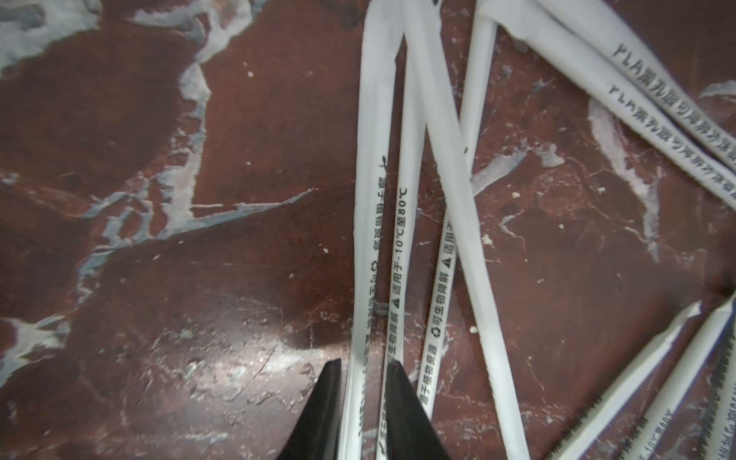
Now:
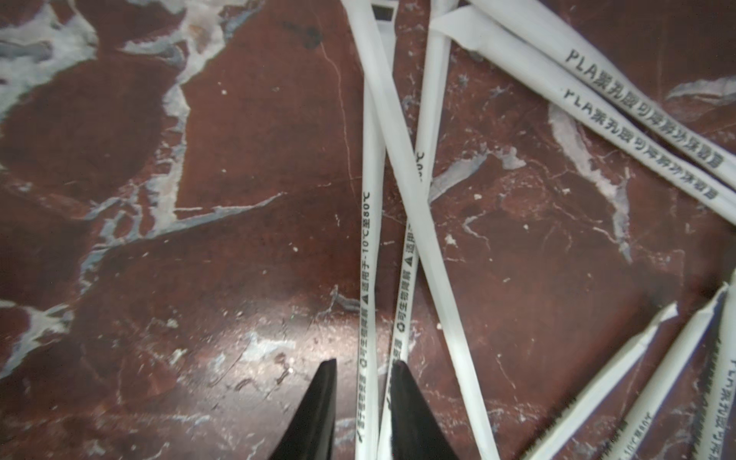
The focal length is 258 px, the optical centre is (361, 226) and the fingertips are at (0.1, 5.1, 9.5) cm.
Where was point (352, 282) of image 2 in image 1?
[384, 285]
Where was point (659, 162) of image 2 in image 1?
[693, 162]
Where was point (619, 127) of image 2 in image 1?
[659, 125]
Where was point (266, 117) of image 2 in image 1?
[298, 104]
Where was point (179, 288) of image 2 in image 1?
[195, 295]
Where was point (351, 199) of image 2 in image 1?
[386, 196]
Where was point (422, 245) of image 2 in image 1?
[463, 243]
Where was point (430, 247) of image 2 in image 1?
[472, 246]
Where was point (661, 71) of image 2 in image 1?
[696, 70]
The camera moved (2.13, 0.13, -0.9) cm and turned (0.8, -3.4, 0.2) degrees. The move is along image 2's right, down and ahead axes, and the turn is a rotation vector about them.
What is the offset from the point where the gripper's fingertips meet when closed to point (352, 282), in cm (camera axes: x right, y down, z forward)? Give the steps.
In image 1: (384, 285)
Lens distortion: small
Without the rotation = (384, 285) rotated by (-0.8, 3.4, -0.2) degrees = (400, 289)
Shift in x = 400 − 352 = 48 px
Pixels from centre = 400 − 361 = 39 px
Depth = (focal length × move right − pixels from centre × move ahead) ÷ shift = (258 × 2.13 − 39 × (-0.9)) ÷ 48 = (549.54 − (-35.1)) ÷ 48 = 584.64 ÷ 48 = 12.2 cm
Right of the camera ≈ -0.4 cm
Down from the camera ≈ 2.5 cm
From the fingertips = (right, down, depth) − fingertips = (-0.4, 2.5, 12.2) − (0.1, 5.1, 9.5) = (-0.5, -2.6, 2.7) cm
Between the fingers? no
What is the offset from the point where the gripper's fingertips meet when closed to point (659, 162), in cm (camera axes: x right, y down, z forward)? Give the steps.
In image 1: (693, 162)
Lens distortion: small
Without the rotation = (693, 162) rotated by (-0.8, 3.4, -0.2) degrees = (735, 159)
Shift in x = 735 − 659 = 76 px
Pixels from centre = 735 − 361 = 374 px
Depth = (focal length × move right − pixels from centre × move ahead) ÷ shift = (258 × 2.13 − 374 × (-0.9)) ÷ 76 = (549.54 − (-336.6)) ÷ 76 = 886.14 ÷ 76 = 11.7 cm
Right of the camera ≈ 13.6 cm
Down from the camera ≈ -2.7 cm
From the fingertips = (right, down, depth) − fingertips = (13.6, -2.7, 11.7) − (0.1, 5.1, 9.5) = (13.5, -7.8, 2.2) cm
Between the fingers? no
